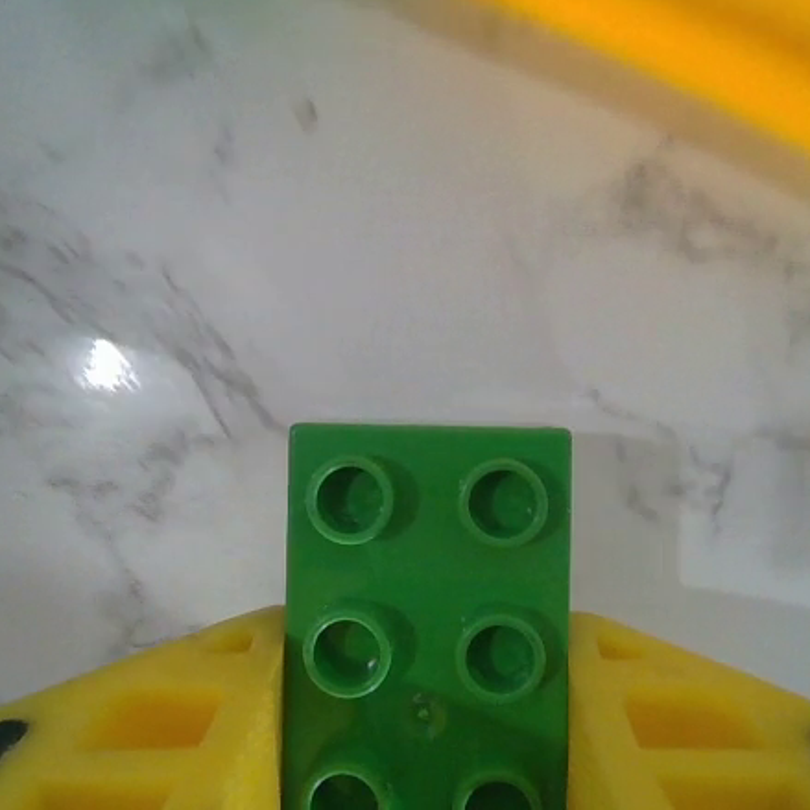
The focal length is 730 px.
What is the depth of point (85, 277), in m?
0.127
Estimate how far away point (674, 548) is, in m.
0.118
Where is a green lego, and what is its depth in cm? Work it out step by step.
Location: (427, 694)
Endpoints: (286, 616), (566, 620)
Size in pixels = sqrt((566 - 286)^2 + (620 - 616)^2) = 280 px
True size ≈ 3.0 cm
Distance = focal length * true size / size in pixels = 730 * 3.0 / 280 = 7.8 cm
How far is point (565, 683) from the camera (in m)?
0.073
